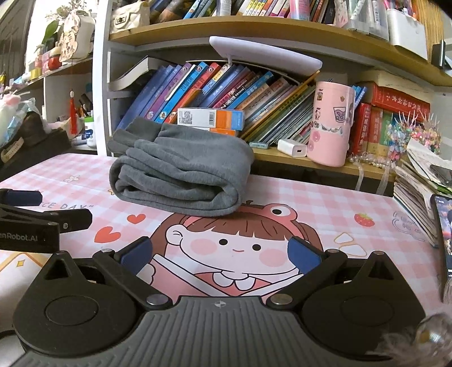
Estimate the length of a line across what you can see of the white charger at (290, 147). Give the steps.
Real size ≈ 6.5 cm
Edge pixels: (277, 142), (306, 154)
Apparent size = √((306 - 277)² + (154 - 142)²) = 31 px
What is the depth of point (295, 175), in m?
0.443
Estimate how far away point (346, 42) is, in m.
0.306
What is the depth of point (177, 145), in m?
0.311
